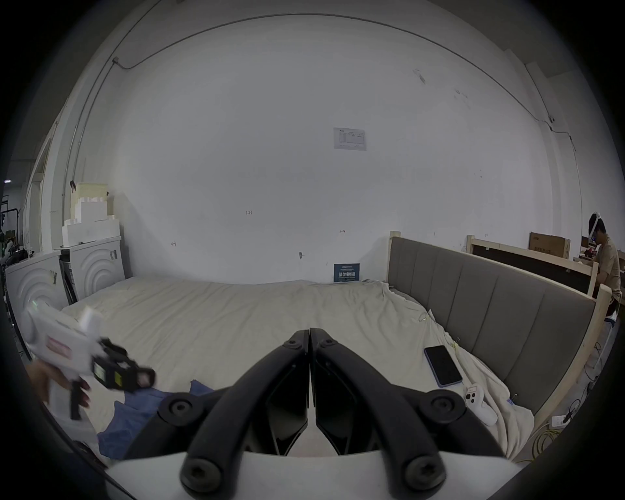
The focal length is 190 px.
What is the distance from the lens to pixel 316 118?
1056mm

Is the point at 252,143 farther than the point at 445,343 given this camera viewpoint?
Yes

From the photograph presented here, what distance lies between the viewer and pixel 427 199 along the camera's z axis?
46.65 inches

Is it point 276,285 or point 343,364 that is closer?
point 343,364

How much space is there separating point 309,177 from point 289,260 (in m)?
0.56

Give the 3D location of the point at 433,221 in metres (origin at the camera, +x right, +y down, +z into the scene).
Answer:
(0.924, -0.222, 1.216)

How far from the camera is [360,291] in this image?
996 millimetres

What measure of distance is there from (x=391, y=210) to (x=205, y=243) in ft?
4.34

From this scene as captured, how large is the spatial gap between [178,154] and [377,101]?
1.56 m

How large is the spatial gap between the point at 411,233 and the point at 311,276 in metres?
0.78

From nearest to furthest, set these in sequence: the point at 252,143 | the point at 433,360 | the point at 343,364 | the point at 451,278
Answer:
the point at 343,364
the point at 433,360
the point at 451,278
the point at 252,143

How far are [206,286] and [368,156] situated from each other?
1383 mm

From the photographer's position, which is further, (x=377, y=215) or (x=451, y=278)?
(x=377, y=215)

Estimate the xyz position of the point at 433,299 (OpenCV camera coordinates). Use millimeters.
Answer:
(493, 200, 637)

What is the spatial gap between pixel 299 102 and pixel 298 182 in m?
0.61

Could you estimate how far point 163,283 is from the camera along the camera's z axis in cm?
101.5

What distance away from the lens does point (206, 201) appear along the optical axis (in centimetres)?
111.8

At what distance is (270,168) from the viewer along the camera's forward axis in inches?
43.58

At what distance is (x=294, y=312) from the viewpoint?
0.78 meters

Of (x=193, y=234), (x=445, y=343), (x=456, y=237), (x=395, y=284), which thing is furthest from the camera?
(x=456, y=237)

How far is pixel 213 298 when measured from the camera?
2.891 ft

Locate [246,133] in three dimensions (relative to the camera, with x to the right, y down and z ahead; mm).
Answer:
(-455, -802, 1051)

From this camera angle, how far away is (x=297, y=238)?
119.3 centimetres
